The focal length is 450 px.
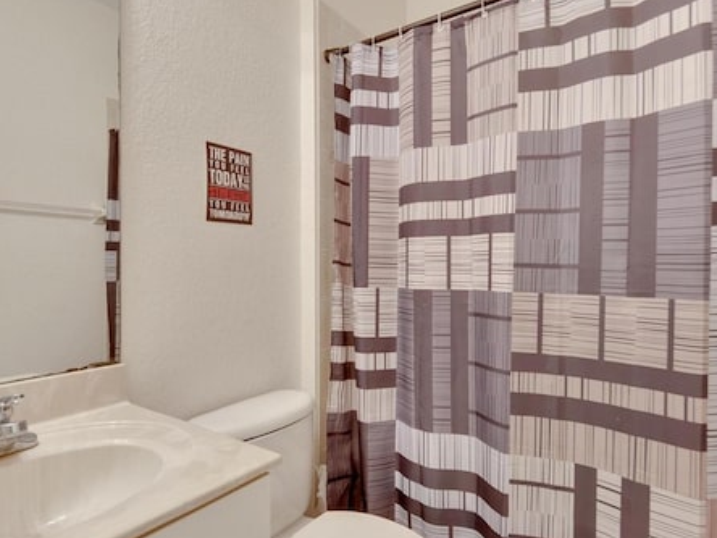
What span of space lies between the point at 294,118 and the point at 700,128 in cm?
115

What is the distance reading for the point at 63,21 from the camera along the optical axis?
37.7 inches

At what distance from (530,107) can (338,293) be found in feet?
2.74

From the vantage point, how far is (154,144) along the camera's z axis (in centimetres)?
113

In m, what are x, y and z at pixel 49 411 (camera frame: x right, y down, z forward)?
(-0.66, 0.31, 0.90)

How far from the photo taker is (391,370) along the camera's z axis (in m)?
1.55

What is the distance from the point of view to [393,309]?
1544 millimetres

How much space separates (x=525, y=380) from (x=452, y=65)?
972 millimetres

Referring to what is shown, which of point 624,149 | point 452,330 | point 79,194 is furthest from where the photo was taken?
point 452,330

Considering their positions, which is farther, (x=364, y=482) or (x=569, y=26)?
(x=364, y=482)

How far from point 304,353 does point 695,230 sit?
118 cm

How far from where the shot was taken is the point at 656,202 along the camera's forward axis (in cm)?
114

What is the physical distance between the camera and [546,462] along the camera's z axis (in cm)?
127

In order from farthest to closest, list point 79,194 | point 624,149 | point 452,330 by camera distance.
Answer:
point 452,330
point 624,149
point 79,194

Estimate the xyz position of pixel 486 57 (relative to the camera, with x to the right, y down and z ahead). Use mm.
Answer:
(374, -625, 1369)

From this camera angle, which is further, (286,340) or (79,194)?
(286,340)

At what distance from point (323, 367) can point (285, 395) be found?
248 mm

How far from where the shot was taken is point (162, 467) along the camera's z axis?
757 millimetres

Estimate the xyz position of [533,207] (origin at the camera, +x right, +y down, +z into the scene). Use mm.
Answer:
(474, -167, 1273)

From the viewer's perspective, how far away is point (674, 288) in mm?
1117

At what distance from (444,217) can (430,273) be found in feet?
0.60

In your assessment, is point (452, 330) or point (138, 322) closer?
point (138, 322)

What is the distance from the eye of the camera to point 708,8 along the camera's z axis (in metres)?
1.08
